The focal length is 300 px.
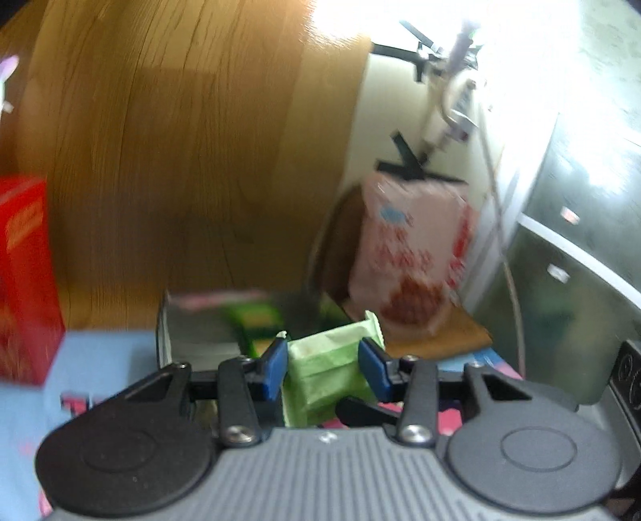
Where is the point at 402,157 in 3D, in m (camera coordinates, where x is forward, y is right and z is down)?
(0.417, 0.112, -0.178)

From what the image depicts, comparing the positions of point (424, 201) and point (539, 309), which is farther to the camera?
point (539, 309)

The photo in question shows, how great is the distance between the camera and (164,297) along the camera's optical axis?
27.0 centimetres

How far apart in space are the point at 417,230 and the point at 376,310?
0.128m

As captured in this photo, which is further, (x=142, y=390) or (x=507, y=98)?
(x=507, y=98)

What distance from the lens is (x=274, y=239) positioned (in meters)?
0.380

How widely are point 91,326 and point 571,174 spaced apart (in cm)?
82.6

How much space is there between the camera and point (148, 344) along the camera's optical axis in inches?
11.96

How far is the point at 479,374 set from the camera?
8.4 centimetres

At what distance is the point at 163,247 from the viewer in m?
0.314

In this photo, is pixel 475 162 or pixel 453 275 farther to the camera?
pixel 475 162

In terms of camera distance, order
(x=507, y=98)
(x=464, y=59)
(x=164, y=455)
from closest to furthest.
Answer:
(x=164, y=455) < (x=464, y=59) < (x=507, y=98)

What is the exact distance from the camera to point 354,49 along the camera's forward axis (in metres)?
0.282

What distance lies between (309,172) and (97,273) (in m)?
0.290

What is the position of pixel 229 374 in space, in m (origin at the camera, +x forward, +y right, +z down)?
(0.090, -0.032, 0.032)

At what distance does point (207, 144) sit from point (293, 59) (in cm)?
13.2

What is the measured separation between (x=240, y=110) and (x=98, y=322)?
0.306m

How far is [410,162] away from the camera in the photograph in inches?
16.69

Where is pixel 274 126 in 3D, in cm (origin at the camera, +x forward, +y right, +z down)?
(29.1, -5.8, -16.0)

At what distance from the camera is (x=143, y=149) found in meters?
0.243

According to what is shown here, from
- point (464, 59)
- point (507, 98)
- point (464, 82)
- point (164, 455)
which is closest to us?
point (164, 455)

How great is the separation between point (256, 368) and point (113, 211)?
28.0cm

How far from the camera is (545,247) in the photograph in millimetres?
479
